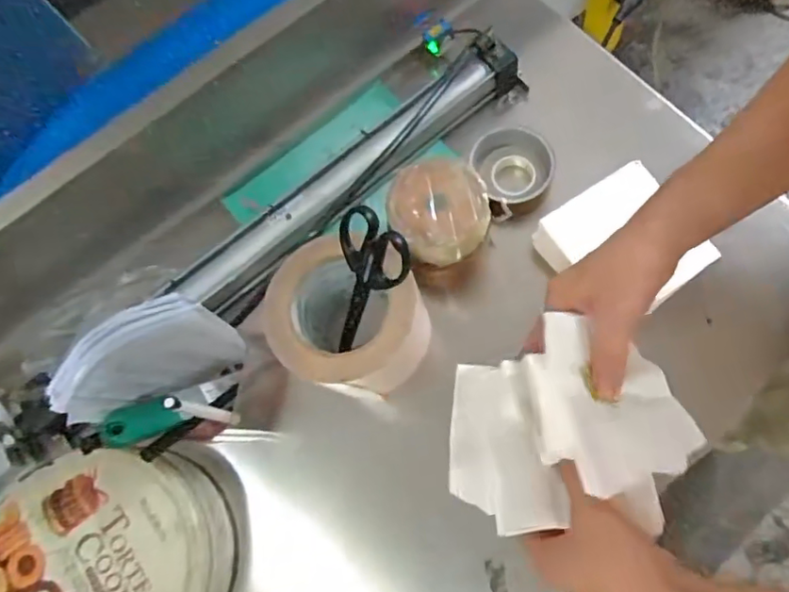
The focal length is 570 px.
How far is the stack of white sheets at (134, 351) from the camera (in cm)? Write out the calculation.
Edge pixels: (48, 404), (238, 330)
Real size: about 15.4 cm
Size in pixels = sqrt((238 - 48)^2 + (404 - 330)^2) = 204 px
Depth = focal length * real size / size in pixels = 570 * 15.4 / 204 = 43.0 cm
